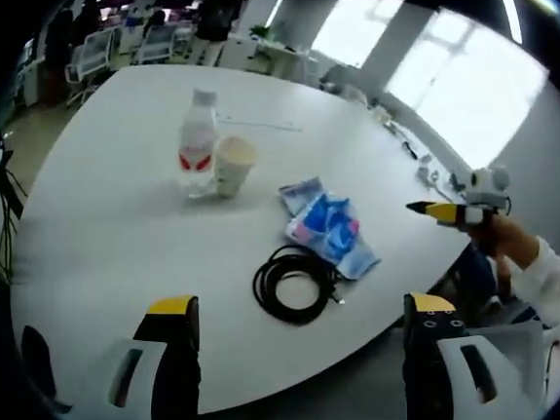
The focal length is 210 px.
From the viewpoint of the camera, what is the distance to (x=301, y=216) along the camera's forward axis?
35.3cm

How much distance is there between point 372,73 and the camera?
2.31 m

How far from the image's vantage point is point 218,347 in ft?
0.65

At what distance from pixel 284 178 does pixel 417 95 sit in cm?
262.2

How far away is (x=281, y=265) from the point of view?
0.29 m

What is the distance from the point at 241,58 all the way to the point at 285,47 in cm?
88.4

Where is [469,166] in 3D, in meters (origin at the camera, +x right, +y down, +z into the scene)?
(2.084, -0.494, 1.522)

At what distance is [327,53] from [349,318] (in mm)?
4235

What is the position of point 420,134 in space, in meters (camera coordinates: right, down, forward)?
(1.683, -0.920, 1.966)

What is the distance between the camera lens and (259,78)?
0.89 meters

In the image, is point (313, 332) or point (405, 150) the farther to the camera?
point (405, 150)

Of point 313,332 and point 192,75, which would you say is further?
point 192,75

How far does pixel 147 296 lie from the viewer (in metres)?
0.20

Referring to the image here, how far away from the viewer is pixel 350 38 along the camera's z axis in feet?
8.24

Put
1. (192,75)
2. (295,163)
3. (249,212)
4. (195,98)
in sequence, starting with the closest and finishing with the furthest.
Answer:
(195,98)
(249,212)
(295,163)
(192,75)

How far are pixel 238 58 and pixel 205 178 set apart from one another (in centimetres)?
307.0

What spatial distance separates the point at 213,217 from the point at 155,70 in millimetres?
829

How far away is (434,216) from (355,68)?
8.453ft

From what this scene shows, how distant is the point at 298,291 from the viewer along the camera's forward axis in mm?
283

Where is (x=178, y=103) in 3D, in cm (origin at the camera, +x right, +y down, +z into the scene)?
(-30.2, -30.9, 49.7)

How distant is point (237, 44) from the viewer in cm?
219.4

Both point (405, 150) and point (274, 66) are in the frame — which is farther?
point (274, 66)

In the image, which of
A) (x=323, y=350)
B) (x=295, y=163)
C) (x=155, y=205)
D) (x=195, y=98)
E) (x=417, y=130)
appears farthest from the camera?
(x=417, y=130)
